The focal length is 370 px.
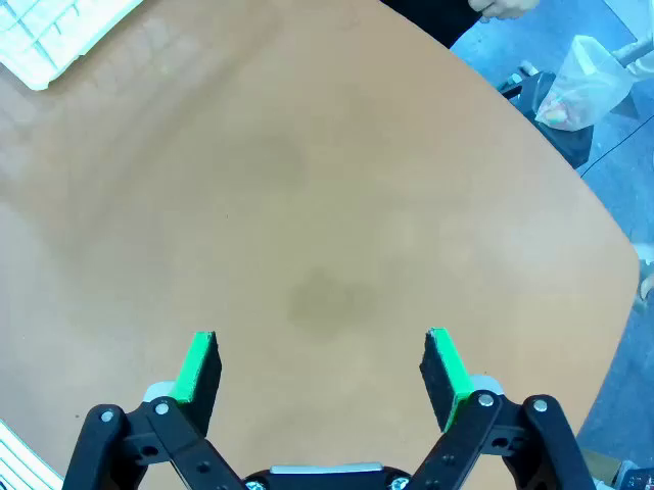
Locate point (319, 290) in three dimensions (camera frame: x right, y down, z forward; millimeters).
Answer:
(-7, 31, 298)

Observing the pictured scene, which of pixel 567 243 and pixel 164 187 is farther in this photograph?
pixel 567 243

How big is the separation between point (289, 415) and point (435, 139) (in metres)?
0.28

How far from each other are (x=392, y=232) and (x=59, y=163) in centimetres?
31.0

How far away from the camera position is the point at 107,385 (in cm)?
25.8

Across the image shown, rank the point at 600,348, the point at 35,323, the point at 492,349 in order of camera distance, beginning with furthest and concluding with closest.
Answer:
1. the point at 600,348
2. the point at 492,349
3. the point at 35,323

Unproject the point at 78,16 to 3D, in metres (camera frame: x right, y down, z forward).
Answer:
(-0.275, -0.260, 0.279)

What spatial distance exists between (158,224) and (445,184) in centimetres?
25.6

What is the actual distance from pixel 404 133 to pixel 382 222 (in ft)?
0.29

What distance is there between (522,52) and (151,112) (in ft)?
5.44

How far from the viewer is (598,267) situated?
14.15 inches

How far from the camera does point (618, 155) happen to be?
136.9cm

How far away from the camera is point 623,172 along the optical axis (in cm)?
136.3

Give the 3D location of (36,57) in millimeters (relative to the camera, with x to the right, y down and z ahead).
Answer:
(-315, -210, 267)

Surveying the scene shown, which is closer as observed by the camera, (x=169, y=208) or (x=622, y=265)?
(x=169, y=208)

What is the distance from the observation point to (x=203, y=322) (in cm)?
27.9

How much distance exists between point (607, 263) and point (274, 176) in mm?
401

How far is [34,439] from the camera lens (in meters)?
0.23

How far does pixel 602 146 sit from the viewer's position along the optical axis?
1347mm

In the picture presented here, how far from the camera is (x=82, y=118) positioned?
0.28m

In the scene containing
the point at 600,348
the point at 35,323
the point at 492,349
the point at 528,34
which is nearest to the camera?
the point at 35,323

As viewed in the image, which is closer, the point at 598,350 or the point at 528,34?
the point at 598,350

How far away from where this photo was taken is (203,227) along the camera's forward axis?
28.7cm
